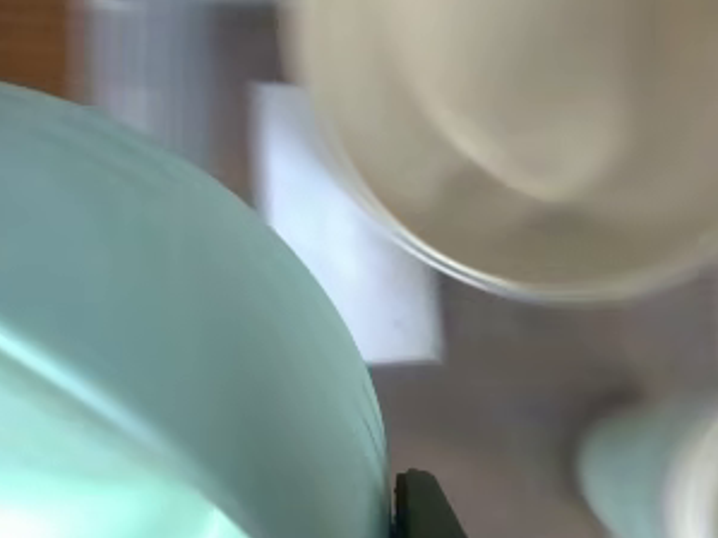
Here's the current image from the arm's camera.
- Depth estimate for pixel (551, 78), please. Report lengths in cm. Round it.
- Roughly 34 centimeters
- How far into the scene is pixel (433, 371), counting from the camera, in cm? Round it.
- Roughly 34 centimeters
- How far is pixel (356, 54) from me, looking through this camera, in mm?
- Roughly 302 millimeters
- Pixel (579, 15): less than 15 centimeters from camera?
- No
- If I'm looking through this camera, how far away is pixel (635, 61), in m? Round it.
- Roughly 0.33 meters
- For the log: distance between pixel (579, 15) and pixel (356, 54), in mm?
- Roughly 106 millimeters
